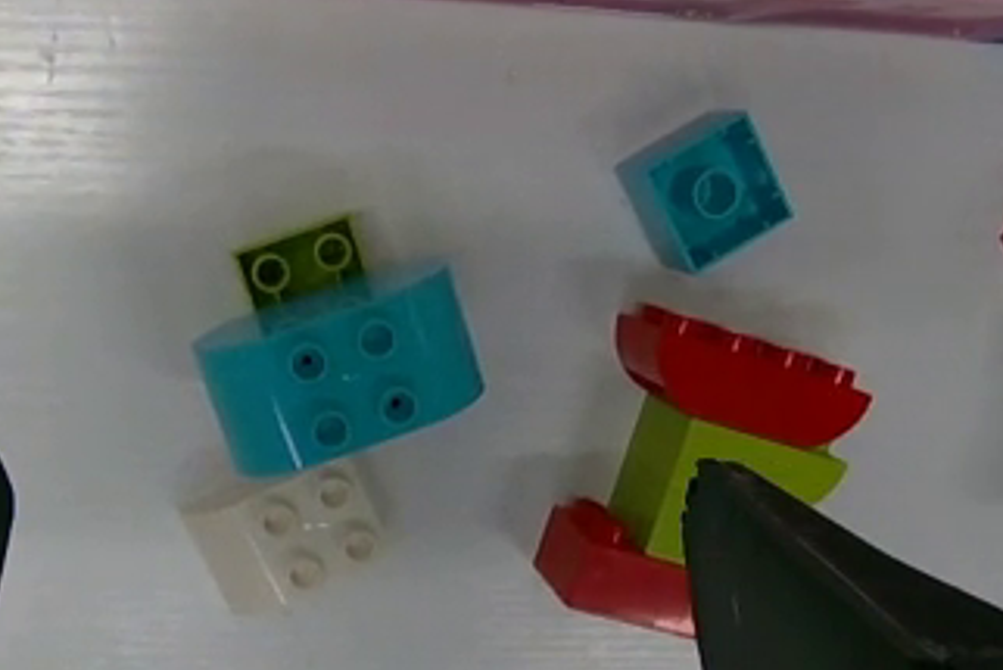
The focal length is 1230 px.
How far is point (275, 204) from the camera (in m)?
0.32
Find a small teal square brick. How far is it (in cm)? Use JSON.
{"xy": [708, 194], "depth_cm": 32.8}
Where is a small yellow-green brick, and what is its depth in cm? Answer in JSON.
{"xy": [668, 450], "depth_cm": 32.2}
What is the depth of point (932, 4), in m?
0.27
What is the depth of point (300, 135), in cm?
31.6
